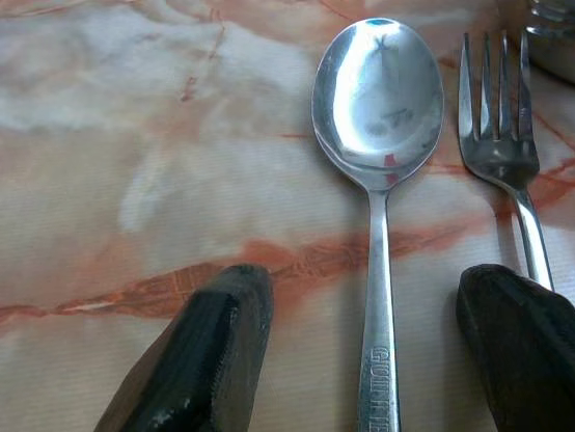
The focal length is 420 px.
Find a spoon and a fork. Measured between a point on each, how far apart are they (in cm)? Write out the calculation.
Spoon: pixel (376, 157), depth ≈ 12.4 cm
Fork: pixel (509, 157), depth ≈ 12.9 cm
Offset in the image plane ≈ 4.1 cm
Depth offset = 12.9 − 12.4 = 0.5 cm
Distance = √(offset in the image plane² + depth offset²) = √(4.1² + 0.5²) = 4.1 cm
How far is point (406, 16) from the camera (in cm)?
16.9
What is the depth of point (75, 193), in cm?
13.0
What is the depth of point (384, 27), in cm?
13.7
